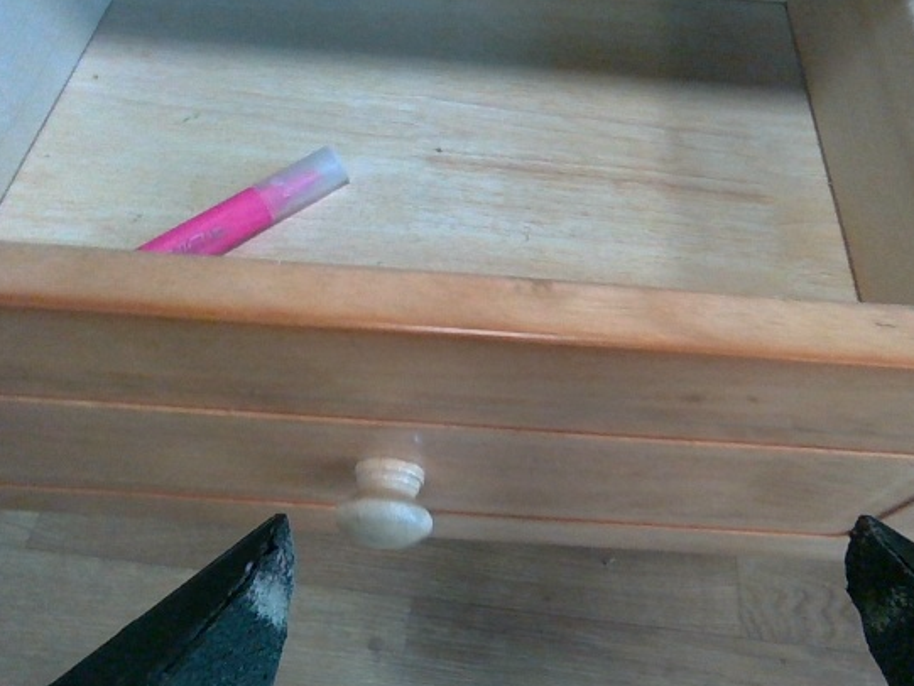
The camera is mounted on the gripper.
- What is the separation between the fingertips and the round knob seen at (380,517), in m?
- about 0.07 m
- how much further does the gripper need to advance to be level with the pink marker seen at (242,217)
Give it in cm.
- about 17 cm
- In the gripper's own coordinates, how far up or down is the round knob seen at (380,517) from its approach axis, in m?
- 0.04 m down
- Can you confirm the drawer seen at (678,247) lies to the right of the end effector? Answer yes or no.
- yes
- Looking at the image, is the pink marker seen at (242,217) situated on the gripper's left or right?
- left
